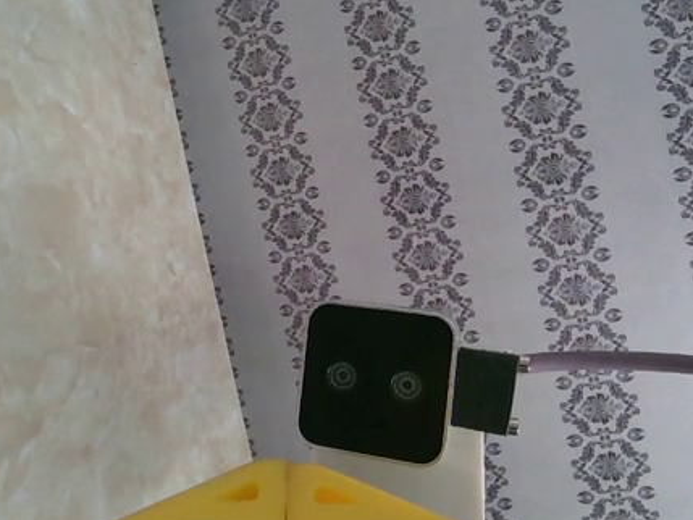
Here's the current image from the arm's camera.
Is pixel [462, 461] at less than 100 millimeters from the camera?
nope
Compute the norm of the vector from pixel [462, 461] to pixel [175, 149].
They're about 492 millimeters apart.
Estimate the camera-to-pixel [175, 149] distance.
Estimated at 601 millimeters.
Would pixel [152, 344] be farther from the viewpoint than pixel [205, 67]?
nope
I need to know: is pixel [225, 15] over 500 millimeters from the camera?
yep
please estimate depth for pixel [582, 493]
The camera is 661 millimeters from pixel [582, 493].
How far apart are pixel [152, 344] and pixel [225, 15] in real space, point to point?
The distance is about 385 millimeters.
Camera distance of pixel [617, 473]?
It's 653 millimeters away.
